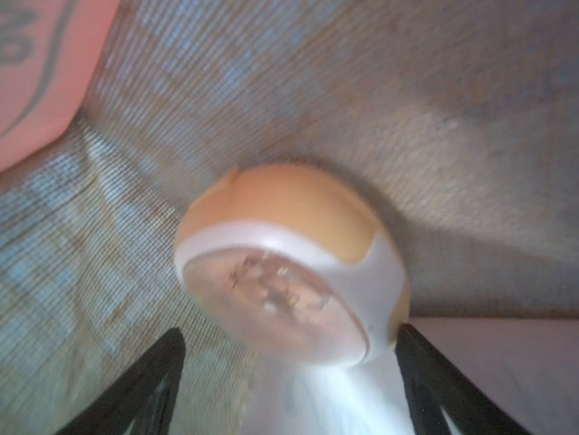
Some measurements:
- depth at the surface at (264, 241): 7.8 cm
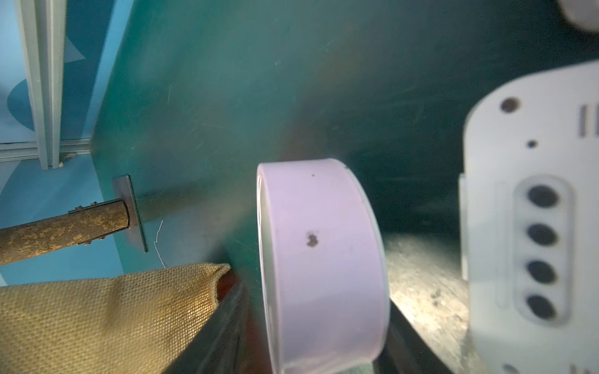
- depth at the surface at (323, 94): 12.2 cm
